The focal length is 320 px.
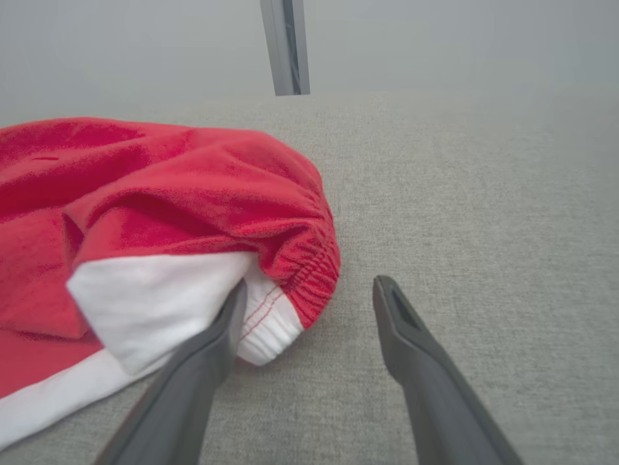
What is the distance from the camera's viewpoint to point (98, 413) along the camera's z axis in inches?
4.35

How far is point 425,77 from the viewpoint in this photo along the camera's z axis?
600 mm

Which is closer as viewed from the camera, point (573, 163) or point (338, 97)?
point (573, 163)

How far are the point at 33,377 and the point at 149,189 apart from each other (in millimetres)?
100

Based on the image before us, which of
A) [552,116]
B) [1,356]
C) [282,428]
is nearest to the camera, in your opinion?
[282,428]

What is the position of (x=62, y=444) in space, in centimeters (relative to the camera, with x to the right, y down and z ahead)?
(-8.8, 7.6, 10.4)

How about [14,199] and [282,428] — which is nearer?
[282,428]

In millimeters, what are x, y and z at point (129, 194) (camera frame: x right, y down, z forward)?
(-48, -10, 85)

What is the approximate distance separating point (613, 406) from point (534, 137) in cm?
19.2

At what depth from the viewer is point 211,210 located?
3.55 inches

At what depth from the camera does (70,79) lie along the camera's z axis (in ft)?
2.129

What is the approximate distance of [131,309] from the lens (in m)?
0.082

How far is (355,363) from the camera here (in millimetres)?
117

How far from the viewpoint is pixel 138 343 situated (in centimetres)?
8.7

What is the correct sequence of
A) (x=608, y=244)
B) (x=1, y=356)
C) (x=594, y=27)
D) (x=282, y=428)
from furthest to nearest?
(x=594, y=27) → (x=608, y=244) → (x=1, y=356) → (x=282, y=428)

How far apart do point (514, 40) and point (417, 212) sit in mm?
556

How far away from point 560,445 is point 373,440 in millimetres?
59

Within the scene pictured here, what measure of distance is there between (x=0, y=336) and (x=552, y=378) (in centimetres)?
22.4

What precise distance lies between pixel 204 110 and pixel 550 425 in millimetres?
339

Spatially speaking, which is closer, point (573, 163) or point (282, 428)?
point (282, 428)

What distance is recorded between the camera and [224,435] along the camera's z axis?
10.3 cm

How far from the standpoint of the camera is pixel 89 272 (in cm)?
8.1

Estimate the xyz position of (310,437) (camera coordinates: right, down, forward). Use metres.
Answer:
(0.000, 0.068, 0.101)
